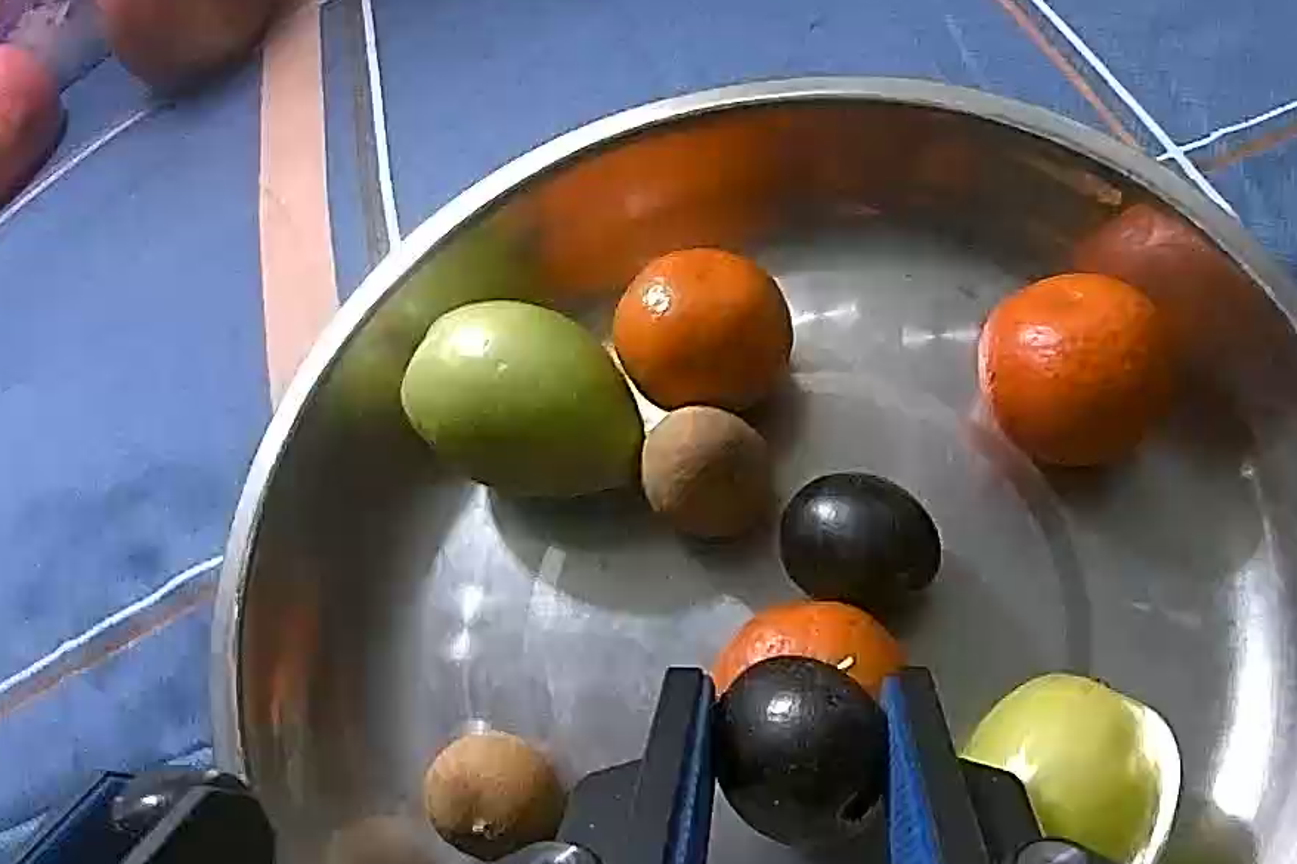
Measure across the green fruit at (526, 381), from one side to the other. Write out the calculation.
Actual size ≈ 3.7 cm
Opposite edges: (505, 492), (541, 308)
Size in the image = √((541 − 505)² + (492 − 308)²) = 187 px
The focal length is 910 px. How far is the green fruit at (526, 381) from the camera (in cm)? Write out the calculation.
Depth = focal length × actual size ÷ size in the image = 910 × 3.7 ÷ 187 = 18.0 cm
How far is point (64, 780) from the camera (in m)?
0.18
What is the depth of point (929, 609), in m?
0.17
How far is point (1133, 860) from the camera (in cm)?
12.2
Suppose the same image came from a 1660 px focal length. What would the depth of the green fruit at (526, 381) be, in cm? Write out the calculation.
Depth = focal length × actual size ÷ size in the image = 1660 × 3.7 ÷ 187 = 32.8 cm
